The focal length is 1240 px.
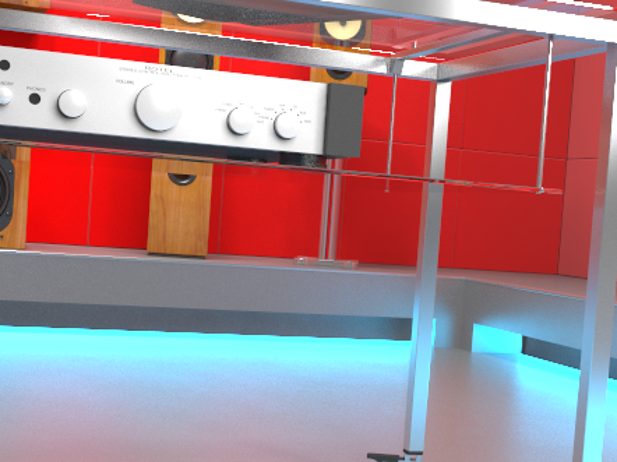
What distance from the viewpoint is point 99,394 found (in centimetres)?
277

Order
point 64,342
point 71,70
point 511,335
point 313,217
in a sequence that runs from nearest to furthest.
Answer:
point 71,70
point 64,342
point 511,335
point 313,217

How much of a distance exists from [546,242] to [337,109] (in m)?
4.09

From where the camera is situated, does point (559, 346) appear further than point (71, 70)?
Yes

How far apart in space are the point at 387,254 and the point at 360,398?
7.07 ft

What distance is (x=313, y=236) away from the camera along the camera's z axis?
498cm

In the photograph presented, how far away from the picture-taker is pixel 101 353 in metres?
3.50

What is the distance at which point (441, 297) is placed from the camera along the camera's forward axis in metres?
4.30

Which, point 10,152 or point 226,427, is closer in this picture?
point 10,152

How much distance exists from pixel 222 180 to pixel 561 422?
2356 mm

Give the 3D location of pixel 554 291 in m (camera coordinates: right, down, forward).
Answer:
(0.77, 0.19, 3.82)

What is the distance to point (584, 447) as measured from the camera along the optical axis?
140cm

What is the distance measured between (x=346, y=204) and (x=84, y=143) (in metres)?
3.53

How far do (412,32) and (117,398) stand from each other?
52.8 inches

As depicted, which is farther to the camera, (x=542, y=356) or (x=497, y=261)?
(x=497, y=261)

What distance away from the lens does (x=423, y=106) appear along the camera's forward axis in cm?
510

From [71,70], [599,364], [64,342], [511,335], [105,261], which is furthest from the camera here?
[511,335]

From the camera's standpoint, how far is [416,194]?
5.11 meters

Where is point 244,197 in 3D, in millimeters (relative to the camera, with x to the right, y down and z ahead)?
(-246, -130, 4894)

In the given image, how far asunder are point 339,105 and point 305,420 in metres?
1.36

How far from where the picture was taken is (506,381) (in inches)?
136

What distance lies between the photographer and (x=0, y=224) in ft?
13.2

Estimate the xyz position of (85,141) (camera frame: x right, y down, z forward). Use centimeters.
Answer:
(-26, -10, 147)
